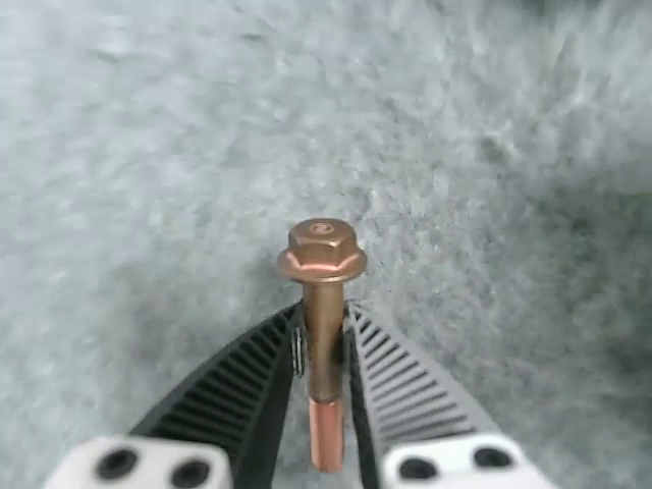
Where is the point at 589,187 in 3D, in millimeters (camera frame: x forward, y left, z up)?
(127, -72, 16)

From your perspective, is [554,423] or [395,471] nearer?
[395,471]

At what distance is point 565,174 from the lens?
5.04 inches

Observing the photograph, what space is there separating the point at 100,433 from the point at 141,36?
153 millimetres

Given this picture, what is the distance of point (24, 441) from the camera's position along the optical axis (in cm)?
19.7

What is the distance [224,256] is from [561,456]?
122mm

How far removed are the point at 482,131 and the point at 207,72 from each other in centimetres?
9.4

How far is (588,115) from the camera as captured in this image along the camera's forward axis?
12.5 centimetres

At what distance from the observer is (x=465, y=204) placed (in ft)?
0.449

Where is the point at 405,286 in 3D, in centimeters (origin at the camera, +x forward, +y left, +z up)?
(14.4, -2.5, -1.3)

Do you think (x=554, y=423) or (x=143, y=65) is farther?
(x=143, y=65)

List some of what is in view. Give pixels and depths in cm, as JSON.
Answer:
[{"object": "grey felt-like table", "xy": [123, 153], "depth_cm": 17.3}, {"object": "copper-coloured bolt", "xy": [323, 254], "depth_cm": 10.9}]

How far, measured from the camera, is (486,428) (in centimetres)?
8.3

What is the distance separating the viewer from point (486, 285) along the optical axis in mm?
136

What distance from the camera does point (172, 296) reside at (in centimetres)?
17.1

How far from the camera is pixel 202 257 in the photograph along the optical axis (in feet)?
0.544

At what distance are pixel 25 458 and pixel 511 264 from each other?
212mm

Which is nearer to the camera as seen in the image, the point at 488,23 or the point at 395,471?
the point at 395,471
